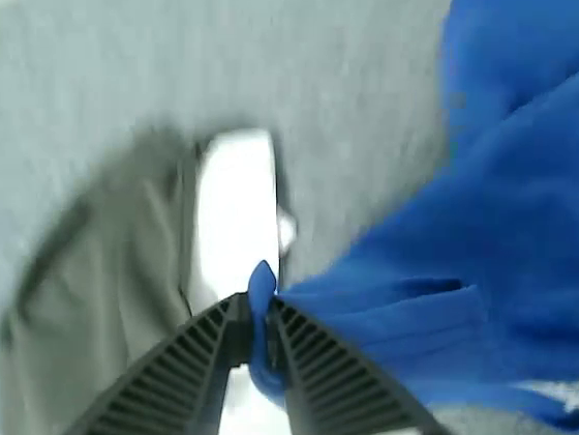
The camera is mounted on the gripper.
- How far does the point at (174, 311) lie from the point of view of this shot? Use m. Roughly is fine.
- 0.26 m
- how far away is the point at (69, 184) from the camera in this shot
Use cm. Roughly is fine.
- 35 cm
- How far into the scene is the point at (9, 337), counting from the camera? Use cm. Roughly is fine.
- 30 cm
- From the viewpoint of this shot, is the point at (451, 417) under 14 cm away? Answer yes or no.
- no
